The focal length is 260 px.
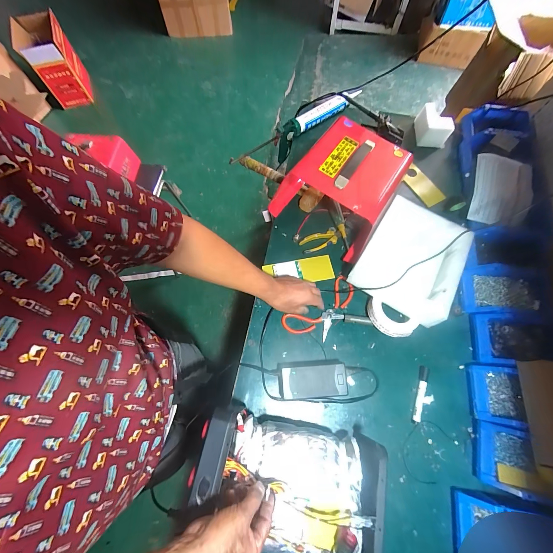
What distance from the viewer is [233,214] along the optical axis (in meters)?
1.592

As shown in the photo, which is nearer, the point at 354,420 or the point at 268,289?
the point at 268,289

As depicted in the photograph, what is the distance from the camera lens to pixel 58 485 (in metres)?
0.204

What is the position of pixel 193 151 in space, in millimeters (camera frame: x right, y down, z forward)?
(-553, -829, 1743)

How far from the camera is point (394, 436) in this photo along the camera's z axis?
593mm

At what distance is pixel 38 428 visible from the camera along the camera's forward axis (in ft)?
0.578

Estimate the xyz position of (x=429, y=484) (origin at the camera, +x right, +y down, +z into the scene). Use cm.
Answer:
(32.1, 43.7, 55.3)

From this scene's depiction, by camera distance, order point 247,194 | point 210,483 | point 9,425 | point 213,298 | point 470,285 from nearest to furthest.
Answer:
1. point 9,425
2. point 210,483
3. point 470,285
4. point 213,298
5. point 247,194

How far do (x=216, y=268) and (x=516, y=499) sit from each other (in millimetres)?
749

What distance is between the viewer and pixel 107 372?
0.781ft

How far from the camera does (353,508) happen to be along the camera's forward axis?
45.4 centimetres

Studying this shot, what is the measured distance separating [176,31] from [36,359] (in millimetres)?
2683

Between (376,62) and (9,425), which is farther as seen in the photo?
(376,62)

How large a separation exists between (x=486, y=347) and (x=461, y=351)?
5.1 cm

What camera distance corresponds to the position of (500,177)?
0.727 metres

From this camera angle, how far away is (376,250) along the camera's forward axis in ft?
2.167

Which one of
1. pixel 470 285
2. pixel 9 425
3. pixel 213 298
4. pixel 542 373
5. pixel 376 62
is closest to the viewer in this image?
pixel 9 425

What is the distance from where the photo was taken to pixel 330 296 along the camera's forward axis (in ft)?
2.249

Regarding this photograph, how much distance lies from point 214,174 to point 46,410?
167.6 cm

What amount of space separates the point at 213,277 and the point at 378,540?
1.648ft

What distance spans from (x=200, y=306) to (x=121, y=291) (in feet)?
3.903

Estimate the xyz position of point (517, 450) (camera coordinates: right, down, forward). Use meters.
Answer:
(0.499, 0.360, 0.545)

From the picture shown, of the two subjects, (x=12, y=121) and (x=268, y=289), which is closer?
(x=12, y=121)
